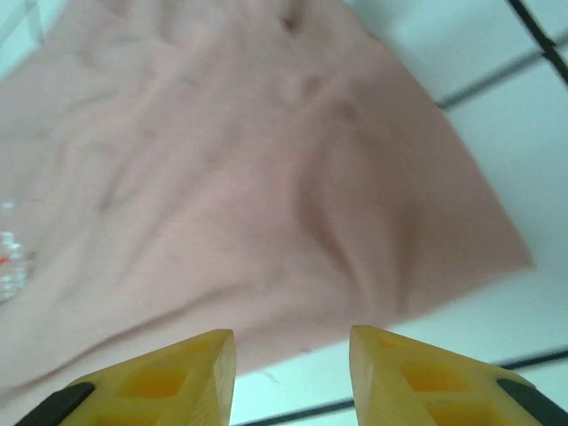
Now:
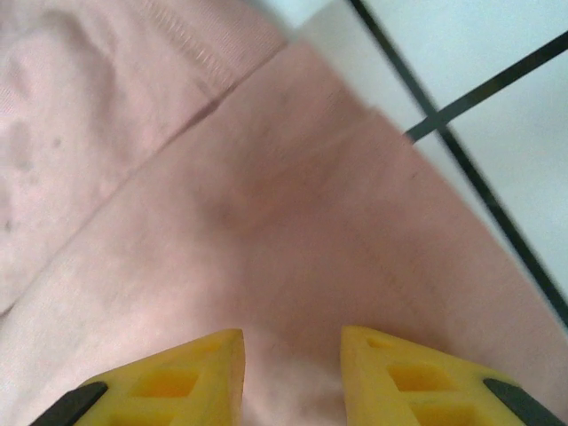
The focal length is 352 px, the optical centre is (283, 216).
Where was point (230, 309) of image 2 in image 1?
[365, 184]
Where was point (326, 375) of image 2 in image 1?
[438, 229]
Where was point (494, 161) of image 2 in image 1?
out of view
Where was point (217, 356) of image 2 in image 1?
on the gripper
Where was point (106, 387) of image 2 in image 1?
on the gripper
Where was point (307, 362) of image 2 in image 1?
[424, 219]
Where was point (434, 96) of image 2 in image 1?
[547, 28]
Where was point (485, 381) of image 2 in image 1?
on the gripper
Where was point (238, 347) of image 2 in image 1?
on the gripper
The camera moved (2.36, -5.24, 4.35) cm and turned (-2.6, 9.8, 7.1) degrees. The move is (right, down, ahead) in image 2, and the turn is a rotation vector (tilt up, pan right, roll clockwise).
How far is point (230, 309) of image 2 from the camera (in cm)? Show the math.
In image 1: (365, 184)
Lens distortion: small
Without the rotation = (365, 184) rotated by (2.6, -9.8, -7.1) degrees = (298, 163)
Shift in y = 163 - 309 = -146 px
Pixels from centre = 163 - 216 = -53 px
Depth = (focal length * move down - pixels from centre * move ahead) / shift = (352 * (-5.24) - (-53) * 4.35) / (-146) = (-1844.48 - (-230.55)) / (-146) = -1613.93 / (-146) = 11.1 cm
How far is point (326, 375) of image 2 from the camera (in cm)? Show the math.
In image 1: (438, 229)
Lens distortion: small
Without the rotation = (438, 229) rotated by (2.6, -9.8, -7.1) degrees = (370, 198)
Shift in y = 198 - 375 = -177 px
Pixels from centre = 198 - 216 = -18 px
Depth = (focal length * move down - pixels from centre * move ahead) / shift = (352 * (-5.24) - (-18) * 4.35) / (-177) = (-1844.48 - (-78.3)) / (-177) = -1766.18 / (-177) = 10.0 cm
